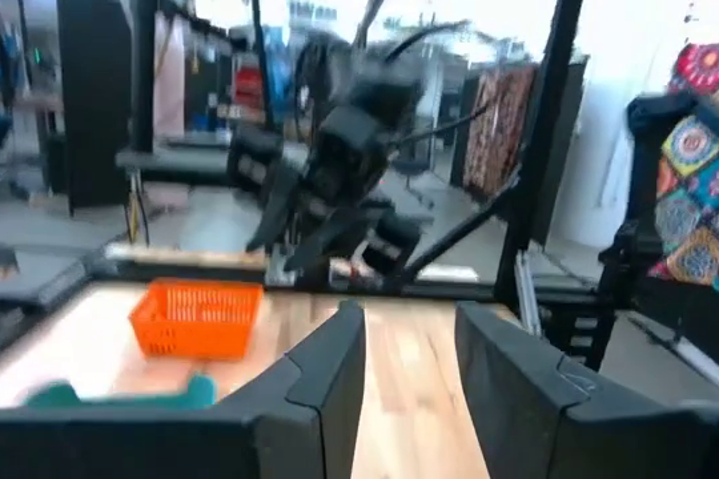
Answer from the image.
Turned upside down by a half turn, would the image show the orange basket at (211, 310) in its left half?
no
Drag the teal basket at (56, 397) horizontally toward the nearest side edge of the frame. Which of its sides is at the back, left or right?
right
